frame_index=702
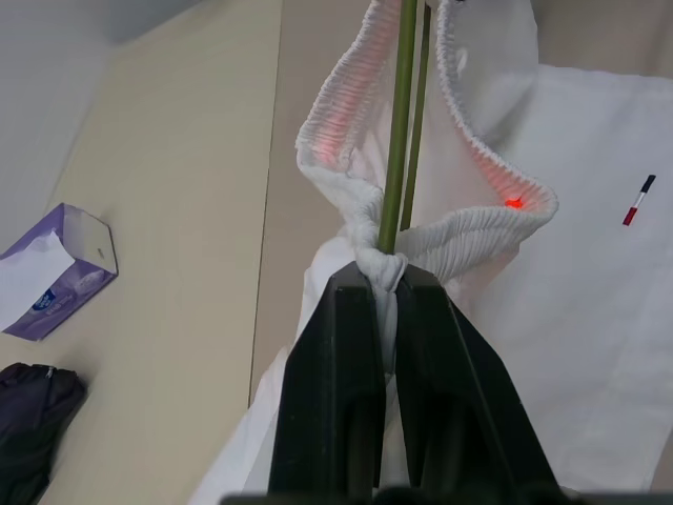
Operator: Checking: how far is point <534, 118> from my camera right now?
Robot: roughly 28.7 centimetres
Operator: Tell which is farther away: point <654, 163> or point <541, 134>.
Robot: point <541, 134>
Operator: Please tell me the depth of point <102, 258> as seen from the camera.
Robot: roughly 44.8 centimetres
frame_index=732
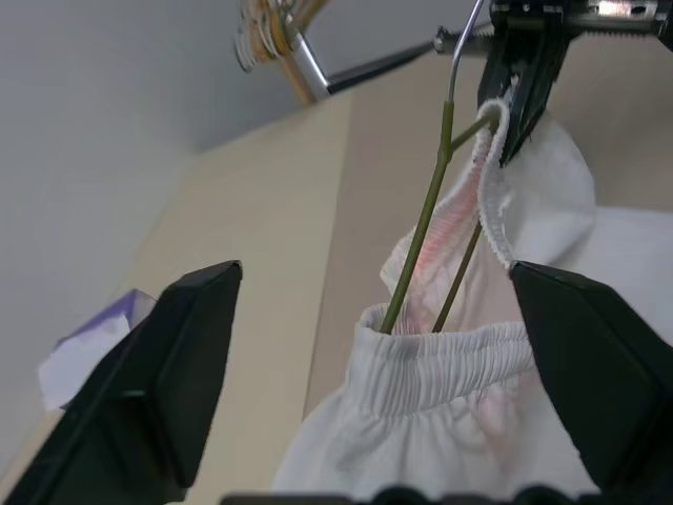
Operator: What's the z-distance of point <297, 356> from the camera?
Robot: roughly 38.0 centimetres
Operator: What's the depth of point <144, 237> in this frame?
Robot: roughly 72.7 centimetres
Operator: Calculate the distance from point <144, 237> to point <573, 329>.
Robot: roughly 75.4 centimetres
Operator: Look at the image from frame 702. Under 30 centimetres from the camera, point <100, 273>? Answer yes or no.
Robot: no
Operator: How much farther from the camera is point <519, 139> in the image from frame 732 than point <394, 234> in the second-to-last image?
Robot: 16.9 centimetres
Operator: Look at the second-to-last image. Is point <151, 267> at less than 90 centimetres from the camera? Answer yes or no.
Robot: yes
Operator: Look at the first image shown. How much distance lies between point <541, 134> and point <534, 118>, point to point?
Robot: roughly 1.5 centimetres
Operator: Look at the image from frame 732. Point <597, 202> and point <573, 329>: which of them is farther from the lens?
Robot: point <597, 202>
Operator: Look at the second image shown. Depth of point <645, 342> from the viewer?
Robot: roughly 6.6 centimetres
